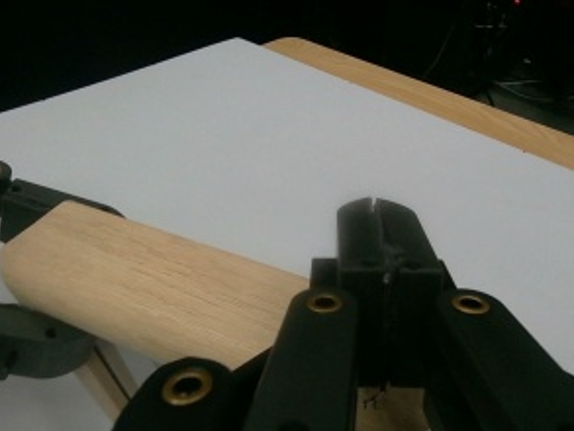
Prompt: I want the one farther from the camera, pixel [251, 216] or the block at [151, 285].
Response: Pixel [251, 216] is the farther one.

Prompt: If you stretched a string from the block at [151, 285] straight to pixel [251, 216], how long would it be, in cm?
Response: roughly 20.0 cm

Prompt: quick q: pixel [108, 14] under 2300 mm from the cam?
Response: yes

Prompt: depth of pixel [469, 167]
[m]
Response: Somewhere near 0.342 m.

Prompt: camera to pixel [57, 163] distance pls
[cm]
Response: 37.3 cm from the camera.

